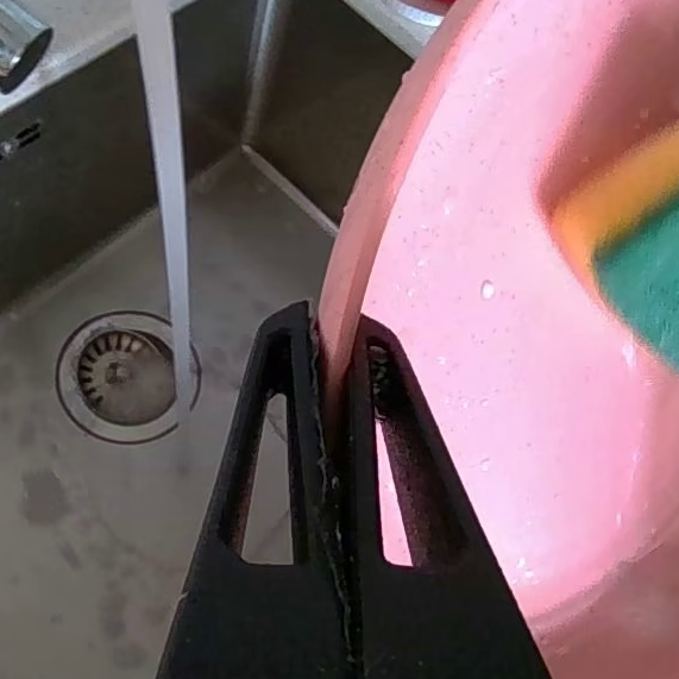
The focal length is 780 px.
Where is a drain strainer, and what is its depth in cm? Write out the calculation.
Pixel: (115, 382)
Edge pixels: (109, 314), (121, 442)
Size in pixels = √((121 - 109)² + (442 - 314)²) = 129 px
Actual size ≈ 11.2 cm
Depth = focal length · actual size / size in pixels = 780 · 11.2 / 129 = 67.7 cm
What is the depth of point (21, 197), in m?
0.556
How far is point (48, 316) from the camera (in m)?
0.657
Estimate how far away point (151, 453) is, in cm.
62.3
